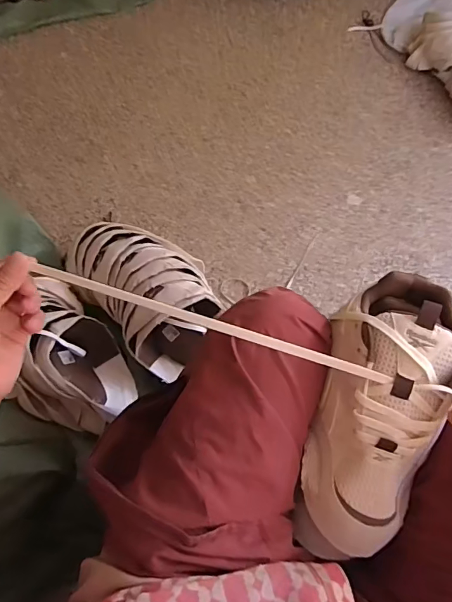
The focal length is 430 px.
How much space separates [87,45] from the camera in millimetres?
1225

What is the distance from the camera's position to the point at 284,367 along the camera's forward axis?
0.380m

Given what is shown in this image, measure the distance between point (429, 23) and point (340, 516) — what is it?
127.2 centimetres

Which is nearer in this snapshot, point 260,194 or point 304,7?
point 260,194

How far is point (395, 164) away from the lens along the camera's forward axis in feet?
3.372

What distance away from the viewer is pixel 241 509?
1.141ft

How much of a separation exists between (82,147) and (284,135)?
19.91 inches

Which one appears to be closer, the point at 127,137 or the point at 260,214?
the point at 260,214

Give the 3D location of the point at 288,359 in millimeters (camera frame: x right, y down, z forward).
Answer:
(56, 51, 382)

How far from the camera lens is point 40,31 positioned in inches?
48.70

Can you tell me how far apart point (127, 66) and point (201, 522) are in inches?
48.03

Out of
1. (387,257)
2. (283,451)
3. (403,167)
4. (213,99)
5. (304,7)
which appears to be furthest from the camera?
(304,7)

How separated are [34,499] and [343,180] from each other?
2.943ft

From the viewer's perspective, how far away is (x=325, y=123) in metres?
1.097

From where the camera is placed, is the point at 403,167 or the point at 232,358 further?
the point at 403,167

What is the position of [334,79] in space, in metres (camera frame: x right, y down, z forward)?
(0.307, -0.626, 1.174)

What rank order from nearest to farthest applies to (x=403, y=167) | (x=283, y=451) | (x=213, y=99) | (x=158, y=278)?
(x=283, y=451) → (x=158, y=278) → (x=403, y=167) → (x=213, y=99)

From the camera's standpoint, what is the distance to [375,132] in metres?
1.074

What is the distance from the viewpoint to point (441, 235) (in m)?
0.946

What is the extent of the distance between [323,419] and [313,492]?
0.062 meters

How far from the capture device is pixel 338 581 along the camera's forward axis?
319 mm

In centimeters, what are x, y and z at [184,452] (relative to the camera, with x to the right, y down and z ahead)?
(-3.4, 12.6, 36.6)

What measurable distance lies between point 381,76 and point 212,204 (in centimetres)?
63.6
